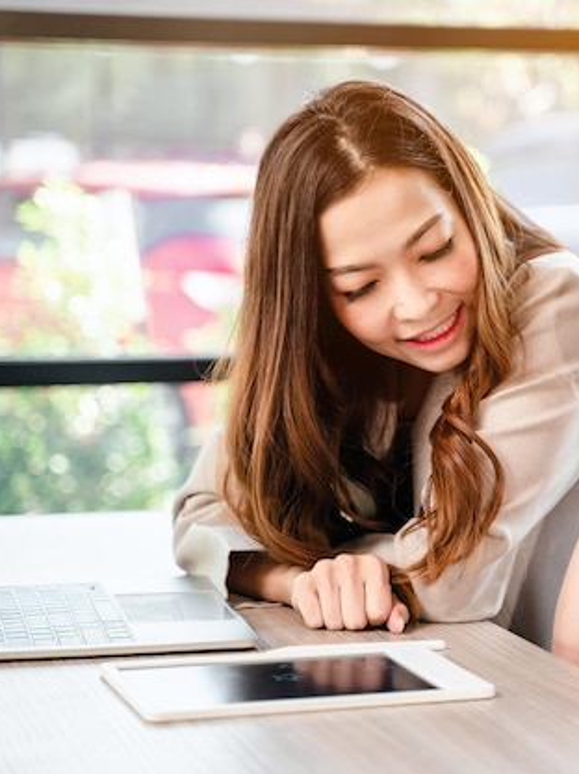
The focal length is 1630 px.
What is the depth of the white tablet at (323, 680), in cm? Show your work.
Endpoints: (113, 692), (463, 668)
Real size ≈ 30.3 cm
Size in the image = √((463 − 113)² + (692 − 668)²) = 351 px
Depth = focal length × real size / size in the image = 1630 × 30.3 / 351 = 140.7 cm
